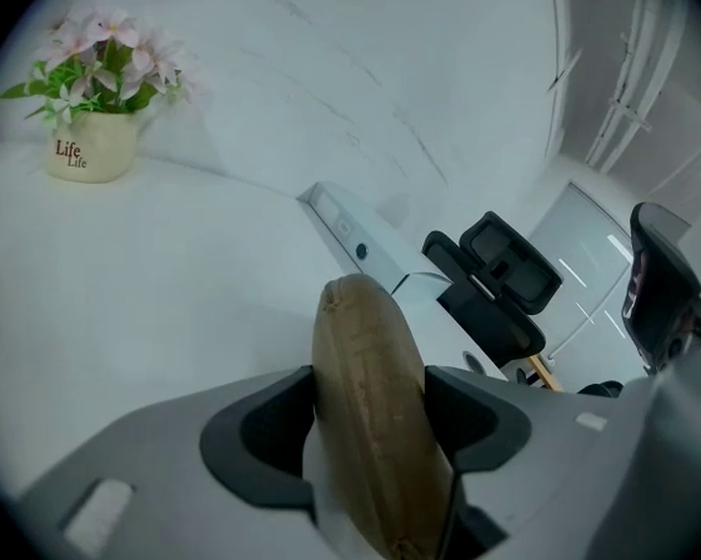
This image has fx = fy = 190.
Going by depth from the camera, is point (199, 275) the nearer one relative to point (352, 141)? Yes
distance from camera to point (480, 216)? 105.8 cm
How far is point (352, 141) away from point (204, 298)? 41.7 cm
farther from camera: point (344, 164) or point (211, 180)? Point (344, 164)
